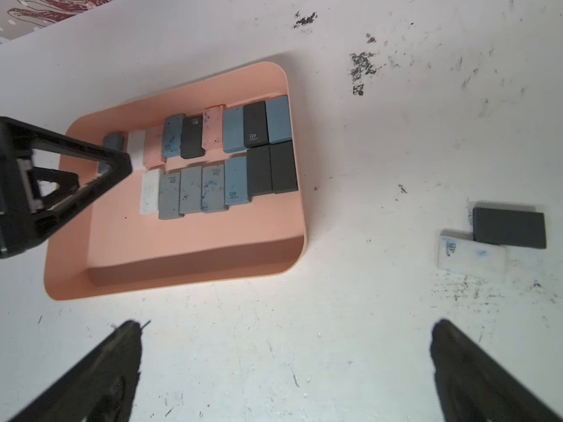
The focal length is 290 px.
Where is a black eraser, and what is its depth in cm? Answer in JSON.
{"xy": [508, 227], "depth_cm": 22.2}
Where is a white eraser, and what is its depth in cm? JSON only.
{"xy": [470, 257], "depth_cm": 22.3}
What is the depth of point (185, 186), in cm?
30.5
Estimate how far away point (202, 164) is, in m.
0.320
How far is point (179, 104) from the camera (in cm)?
33.0
